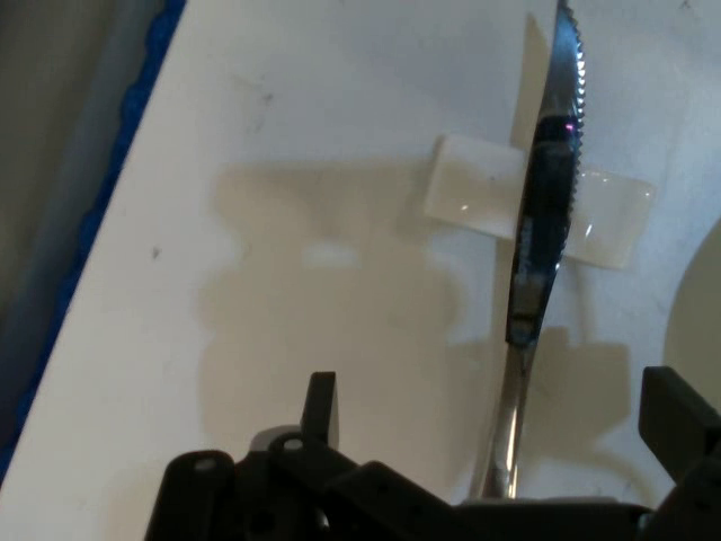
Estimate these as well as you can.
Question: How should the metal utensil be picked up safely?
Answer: Grip it by the smooth handle and keep clear of the toothed edge.

Question: Tell which is farther away: the point at (142, 53) or the point at (650, 237).
Answer: The point at (142, 53)

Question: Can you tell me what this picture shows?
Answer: A shiny metal knife rests across a small whitish block on a white surface, with black gripper parts at the bottom and right edges.

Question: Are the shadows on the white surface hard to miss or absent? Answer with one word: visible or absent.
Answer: Visible

Question: which is nearer, the point at (27, 225) or the point at (254, 263)
Answer: The point at (254, 263)

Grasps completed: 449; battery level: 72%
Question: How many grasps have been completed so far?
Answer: 449 grasps have been completed.

